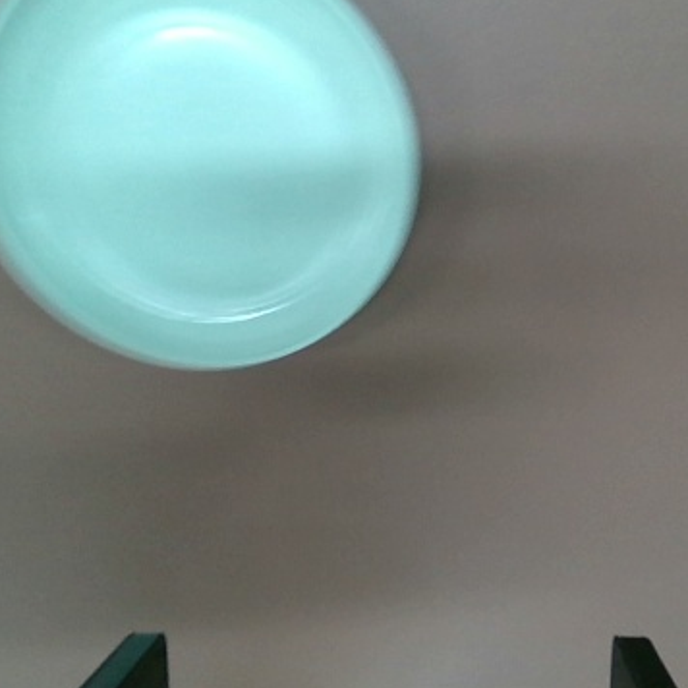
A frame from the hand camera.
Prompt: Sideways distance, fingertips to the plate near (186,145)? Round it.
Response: Looks like 0.11 metres to the left.

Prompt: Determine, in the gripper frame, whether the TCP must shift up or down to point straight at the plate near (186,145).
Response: It's up.

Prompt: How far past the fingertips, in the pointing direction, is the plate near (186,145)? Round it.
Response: 0.21 metres or so.

